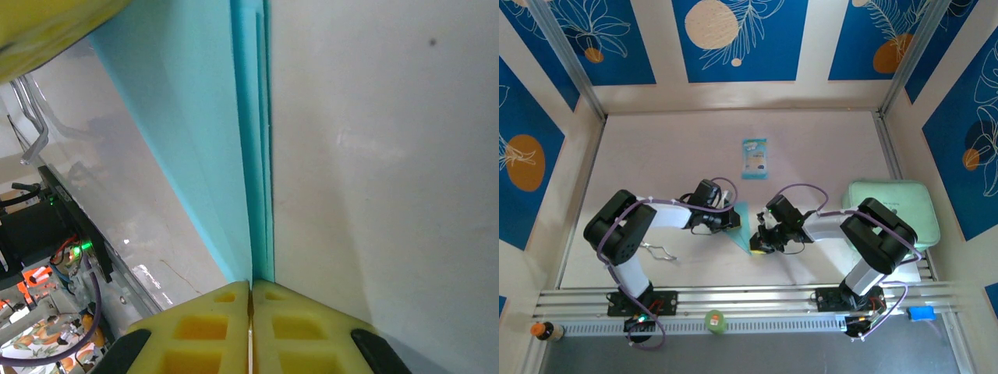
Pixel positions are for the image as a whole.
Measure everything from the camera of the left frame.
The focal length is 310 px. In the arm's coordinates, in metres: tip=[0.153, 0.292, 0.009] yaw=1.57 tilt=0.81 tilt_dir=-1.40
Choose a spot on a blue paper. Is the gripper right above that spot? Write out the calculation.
Blue paper: at (211, 140)
Going straight down, the gripper lands at: (258, 291)
Error right in the image: about -0.017 m
Error up in the image: about 0.046 m
Image right, in the arm's axes = (cos(yaw), sin(yaw)) = (cos(1.57), sin(1.57)) = (0.001, 1.000)
Image up, in the arm's axes = (-sin(yaw), cos(yaw)) = (-1.000, 0.001)
Move = error right * image right + error up * image up = -0.017 * (0.001, 1.000) + 0.046 * (-1.000, 0.001) = (-0.046, -0.017) m
Target = tip + move = (0.153, 0.292) + (-0.046, -0.017) = (0.107, 0.275) m
Length of the move = sqrt((-0.046)^2 + (-0.017)^2) = 0.049 m
Lined up (within 0.02 m)? 0.049 >= 0.02, so no
